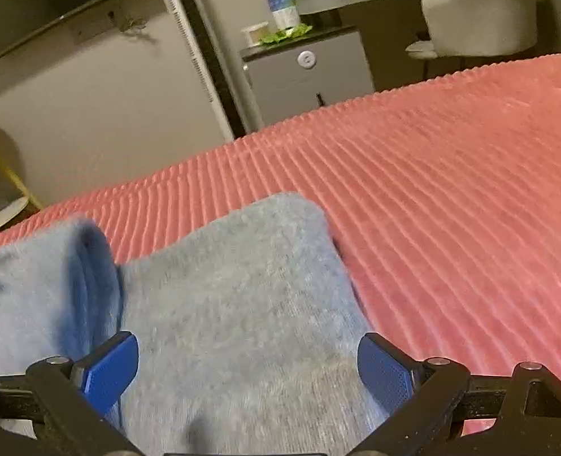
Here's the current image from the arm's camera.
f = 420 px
How far off is the small grey mini fridge near <308, 77> from whoever took this picture?
A: 68 cm B: 131 cm
-> B
Which is closest to the camera between the surface at <394, 230> and the surface at <531, 247>?
A: the surface at <531, 247> B: the surface at <394, 230>
-> A
the surface at <55, 42> vs the surface at <549, 173>, which is further away
A: the surface at <55, 42> B: the surface at <549, 173>
-> A
Does the surface at <490, 298> lie beyond 8.3 cm of the camera?
A: Yes B: No
-> A
Tell me the distance between the camera and the surface at <54, 46>.
A: 156 cm B: 255 cm C: 95 cm D: 58 cm
-> A
How far back from the lens is the surface at <203, 49>?
A: 98 cm B: 48 cm C: 140 cm D: 69 cm
-> C
What is the direct line distance between the surface at <490, 298> and the surface at <55, 42>?
A: 195 cm B: 627 cm C: 349 cm
-> A
